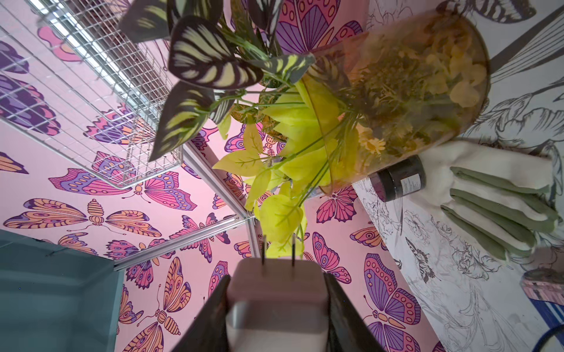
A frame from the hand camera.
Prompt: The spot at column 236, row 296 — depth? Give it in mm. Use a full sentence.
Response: The distance between the lens and the spot at column 236, row 296 is 72 millimetres.

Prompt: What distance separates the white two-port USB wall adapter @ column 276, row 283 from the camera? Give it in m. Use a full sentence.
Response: In camera coordinates, the white two-port USB wall adapter @ column 276, row 283 has a depth of 0.076 metres.

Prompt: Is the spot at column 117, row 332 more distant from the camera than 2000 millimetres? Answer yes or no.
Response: No

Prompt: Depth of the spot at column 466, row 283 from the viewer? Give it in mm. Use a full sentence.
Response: The camera sees the spot at column 466, row 283 at a depth of 301 millimetres.

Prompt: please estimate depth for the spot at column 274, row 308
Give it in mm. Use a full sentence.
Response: The spot at column 274, row 308 appears at a camera distance of 70 millimetres.

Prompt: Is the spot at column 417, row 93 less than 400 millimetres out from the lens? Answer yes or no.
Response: Yes

